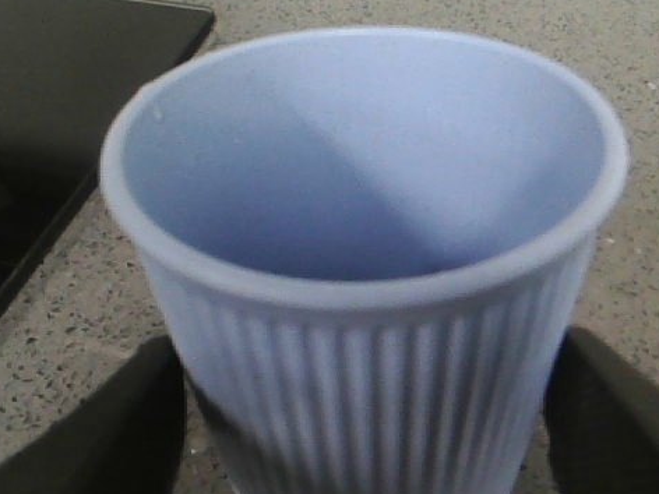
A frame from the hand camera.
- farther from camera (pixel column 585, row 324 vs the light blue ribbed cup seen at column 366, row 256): pixel column 585, row 324
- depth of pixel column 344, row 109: 16 cm
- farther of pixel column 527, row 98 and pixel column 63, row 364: pixel column 63, row 364
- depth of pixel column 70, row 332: 22 cm
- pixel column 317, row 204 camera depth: 17 cm
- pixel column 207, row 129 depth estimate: 15 cm
